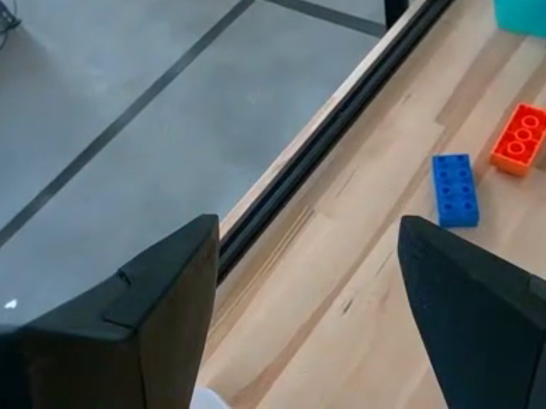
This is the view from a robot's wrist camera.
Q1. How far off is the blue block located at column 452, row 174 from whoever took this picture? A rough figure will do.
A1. 16 in

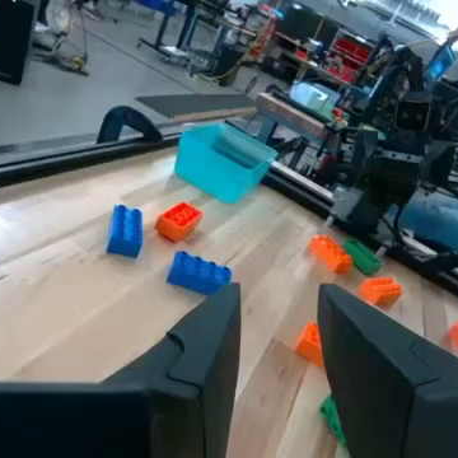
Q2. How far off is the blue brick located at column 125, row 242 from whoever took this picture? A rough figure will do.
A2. 16 in

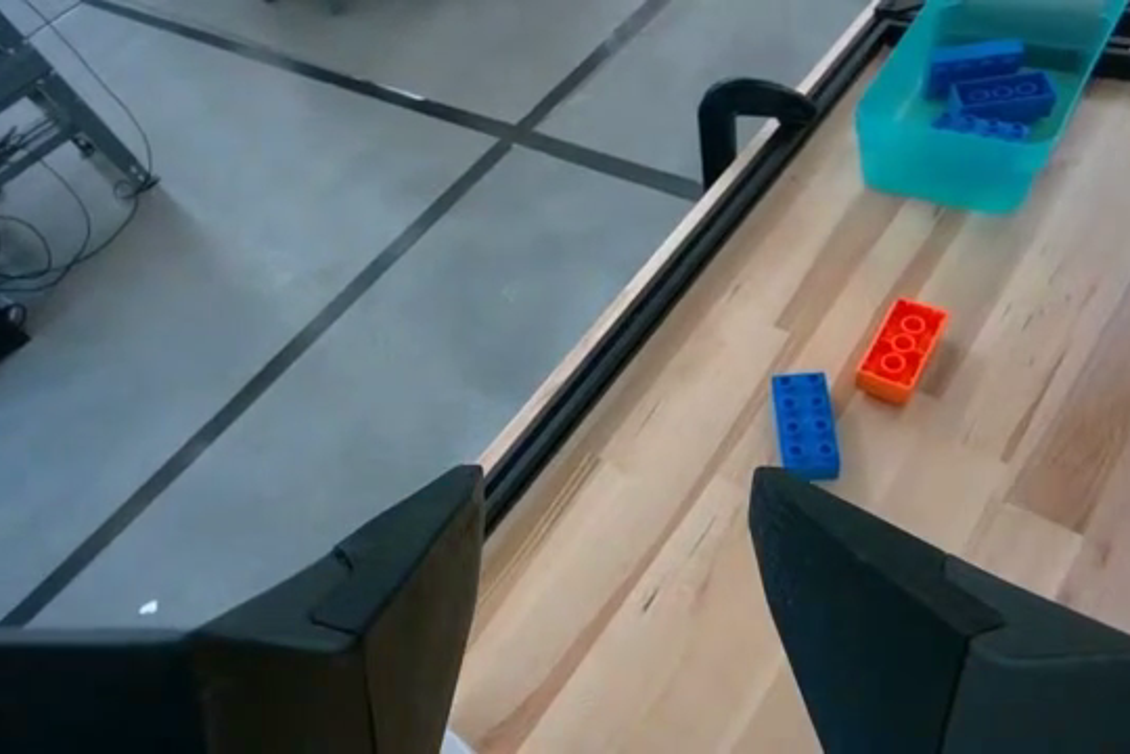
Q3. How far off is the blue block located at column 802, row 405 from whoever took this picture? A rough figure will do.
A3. 16 in

